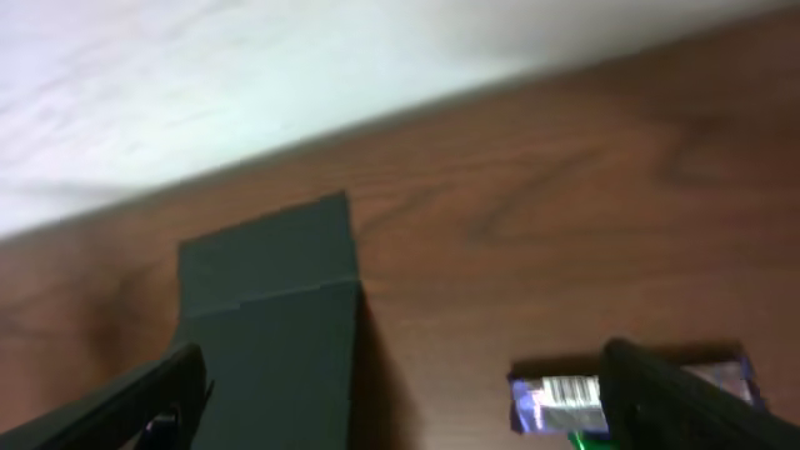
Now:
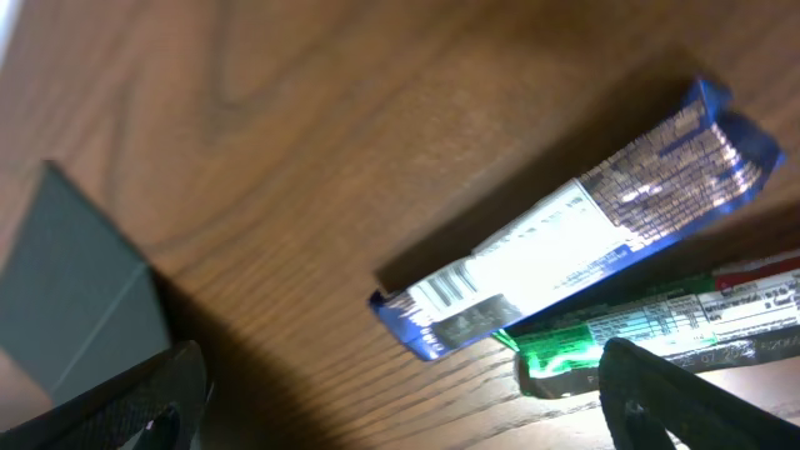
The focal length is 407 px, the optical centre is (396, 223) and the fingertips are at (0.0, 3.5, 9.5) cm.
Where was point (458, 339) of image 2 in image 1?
[554, 424]
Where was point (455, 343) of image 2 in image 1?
[551, 425]
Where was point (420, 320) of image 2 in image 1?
[537, 400]
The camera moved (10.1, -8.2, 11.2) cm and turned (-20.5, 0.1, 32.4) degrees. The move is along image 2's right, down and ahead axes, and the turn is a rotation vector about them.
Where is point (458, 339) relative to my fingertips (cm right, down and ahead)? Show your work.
Match in image 1: (554, 424)
Lens distortion: small
Corrected for the turn = (554, 424) rotated by (20.5, -0.1, -32.4) degrees = (582, 167)
Disparity in y = 167 - 339 = -172 px
Pixels from centre = 167 - 223 = -56 px
Depth = (focal length · move down - pixels from centre · move ahead) / disparity = (407 · (-8.2) - (-56) · 11.2) / (-172) = (-3337.4 - (-627.2)) / (-172) = -2710.2 / (-172) = 15.8 cm
Right of the camera = (x - centre x) · depth / focal length = (458 - 396) · 15.8 / 407 = 2.4 cm
Down from the camera = (y - centre y) · depth / focal length = (339 - 223) · 15.8 / 407 = 4.5 cm
From the fingertips = (right, down, depth) - fingertips = (2.4, 4.5, 15.8) - (0.0, 3.5, 9.5) = (2.4, 1.0, 6.3) cm
If I closed now, would that point be between the fingertips? no
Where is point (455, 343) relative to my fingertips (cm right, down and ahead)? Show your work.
Match in image 1: (551, 425)
Lens distortion: small
Corrected for the turn = (551, 425) rotated by (20.5, -0.1, -32.4) degrees = (580, 169)
Disparity in y = 169 - 343 = -174 px
Pixels from centre = 169 - 223 = -54 px
Depth = (focal length · move down - pixels from centre · move ahead) / disparity = (407 · (-8.2) - (-54) · 11.2) / (-174) = (-3337.4 - (-604.8)) / (-174) = -2732.6 / (-174) = 15.7 cm
Right of the camera = (x - centre x) · depth / focal length = (455 - 396) · 15.7 / 407 = 2.3 cm
Down from the camera = (y - centre y) · depth / focal length = (343 - 223) · 15.7 / 407 = 4.6 cm
From the fingertips = (right, down, depth) - fingertips = (2.3, 4.6, 15.7) - (0.0, 3.5, 9.5) = (2.3, 1.1, 6.2) cm
If I closed now, would that point be between the fingertips? no
